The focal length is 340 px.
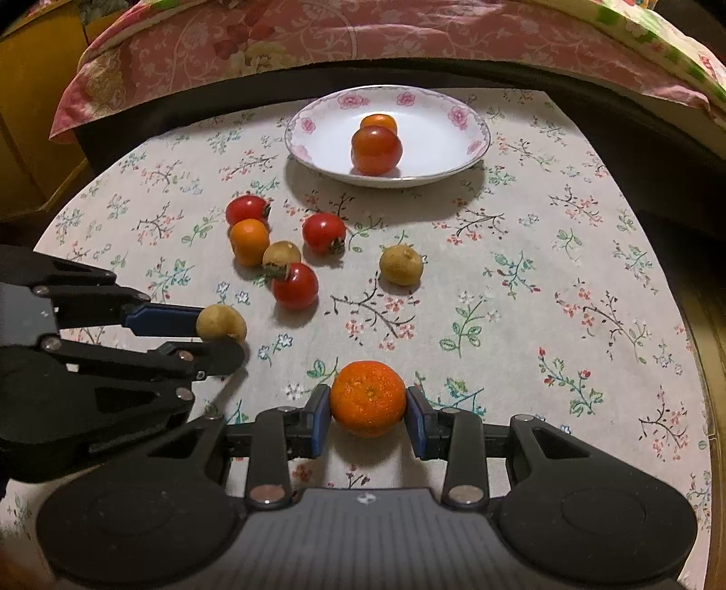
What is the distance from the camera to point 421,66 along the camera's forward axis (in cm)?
30.8

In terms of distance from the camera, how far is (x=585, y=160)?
28.7 centimetres

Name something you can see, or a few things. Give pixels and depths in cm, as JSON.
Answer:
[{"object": "flowered cloth", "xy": [566, 295], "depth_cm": 20.6}, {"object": "mandarin", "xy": [367, 397], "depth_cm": 12.8}]

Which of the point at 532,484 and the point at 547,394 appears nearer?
the point at 532,484

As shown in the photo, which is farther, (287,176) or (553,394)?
(287,176)

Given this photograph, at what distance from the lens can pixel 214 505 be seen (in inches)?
1.93

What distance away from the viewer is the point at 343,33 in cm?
27.8

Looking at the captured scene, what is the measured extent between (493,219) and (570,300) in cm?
8.5

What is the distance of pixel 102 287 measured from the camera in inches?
5.11

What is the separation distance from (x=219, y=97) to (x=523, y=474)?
47.5 cm

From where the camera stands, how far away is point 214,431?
80 mm

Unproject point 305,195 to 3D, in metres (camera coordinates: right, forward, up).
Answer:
(-0.050, 0.264, 0.099)

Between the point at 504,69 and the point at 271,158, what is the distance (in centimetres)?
29.0

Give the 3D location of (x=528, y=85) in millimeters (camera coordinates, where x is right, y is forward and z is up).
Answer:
(197, 306, 281)

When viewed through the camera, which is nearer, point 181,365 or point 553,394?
point 181,365

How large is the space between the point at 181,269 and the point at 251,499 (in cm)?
22.5

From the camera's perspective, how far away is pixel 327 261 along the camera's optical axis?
0.23m

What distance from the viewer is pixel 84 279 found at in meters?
0.13
